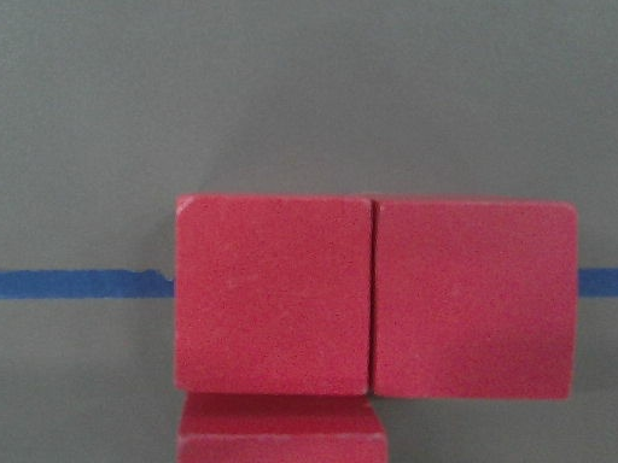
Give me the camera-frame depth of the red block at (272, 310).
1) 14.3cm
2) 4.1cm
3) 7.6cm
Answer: 1
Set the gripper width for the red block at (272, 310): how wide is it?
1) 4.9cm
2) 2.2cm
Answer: 1
